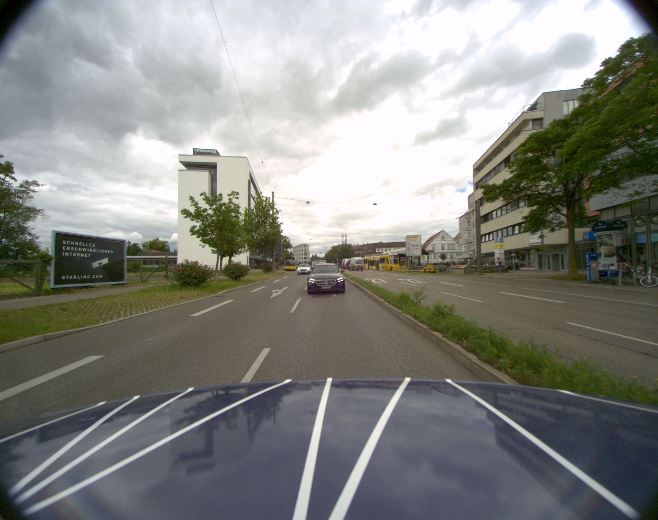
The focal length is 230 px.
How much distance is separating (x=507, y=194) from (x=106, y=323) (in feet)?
83.3

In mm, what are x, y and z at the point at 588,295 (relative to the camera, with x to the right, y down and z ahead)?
(12468, 1608, 11159)

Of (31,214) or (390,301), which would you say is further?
(31,214)

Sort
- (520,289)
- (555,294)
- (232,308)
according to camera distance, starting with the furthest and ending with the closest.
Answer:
(520,289) → (555,294) → (232,308)

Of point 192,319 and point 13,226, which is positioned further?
point 13,226

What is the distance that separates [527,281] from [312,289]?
647 inches

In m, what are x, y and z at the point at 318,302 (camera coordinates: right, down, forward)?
(-0.52, 1.67, 9.80)

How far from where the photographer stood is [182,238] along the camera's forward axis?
46873 millimetres

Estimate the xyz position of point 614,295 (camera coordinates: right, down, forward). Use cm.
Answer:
(1339, 156, 1089)

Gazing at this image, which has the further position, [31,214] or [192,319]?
[31,214]

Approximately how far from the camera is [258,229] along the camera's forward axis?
30.3 metres

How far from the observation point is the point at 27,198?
93.4 ft

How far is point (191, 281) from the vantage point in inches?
504

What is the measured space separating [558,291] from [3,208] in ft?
173

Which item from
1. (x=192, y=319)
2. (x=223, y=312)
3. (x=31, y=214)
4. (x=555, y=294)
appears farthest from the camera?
(x=31, y=214)

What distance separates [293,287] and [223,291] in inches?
173

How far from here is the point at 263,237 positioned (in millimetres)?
25074

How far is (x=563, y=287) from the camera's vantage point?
1377 cm

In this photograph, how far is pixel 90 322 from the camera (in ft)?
22.5

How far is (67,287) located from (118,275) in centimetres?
276

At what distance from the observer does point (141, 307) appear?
9.17m

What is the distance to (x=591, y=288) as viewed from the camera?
1291 cm

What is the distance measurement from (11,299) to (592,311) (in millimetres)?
22403
